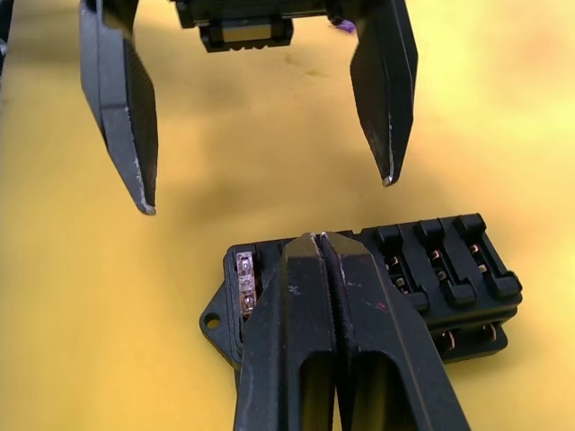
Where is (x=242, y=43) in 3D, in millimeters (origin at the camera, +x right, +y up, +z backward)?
(-19, 70, -143)

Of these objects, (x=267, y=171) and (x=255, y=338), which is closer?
(x=255, y=338)

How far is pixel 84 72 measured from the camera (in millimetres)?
102

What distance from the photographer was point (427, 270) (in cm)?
12.4

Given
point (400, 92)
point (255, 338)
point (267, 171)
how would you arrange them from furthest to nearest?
point (267, 171)
point (400, 92)
point (255, 338)

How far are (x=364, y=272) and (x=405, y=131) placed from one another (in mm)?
68

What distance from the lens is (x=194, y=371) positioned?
0.376 feet

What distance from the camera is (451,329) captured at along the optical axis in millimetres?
117

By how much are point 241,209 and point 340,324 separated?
0.309ft

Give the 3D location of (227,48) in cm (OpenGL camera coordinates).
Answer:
(-2.6, 6.9, -14.6)

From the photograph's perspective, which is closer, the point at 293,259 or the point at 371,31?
the point at 293,259

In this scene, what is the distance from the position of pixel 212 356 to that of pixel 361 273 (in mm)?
72

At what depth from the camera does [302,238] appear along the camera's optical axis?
9.3cm

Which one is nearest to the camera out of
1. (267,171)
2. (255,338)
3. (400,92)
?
(255,338)

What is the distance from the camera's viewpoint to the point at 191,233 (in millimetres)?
141

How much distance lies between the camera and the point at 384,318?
61 mm

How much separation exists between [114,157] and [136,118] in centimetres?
1.3

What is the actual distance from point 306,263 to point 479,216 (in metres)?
0.090

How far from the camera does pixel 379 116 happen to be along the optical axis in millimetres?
123

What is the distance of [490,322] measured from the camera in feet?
0.395

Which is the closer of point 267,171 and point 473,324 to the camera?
point 473,324

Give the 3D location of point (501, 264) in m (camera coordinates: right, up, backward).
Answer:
(0.074, -0.018, -0.124)
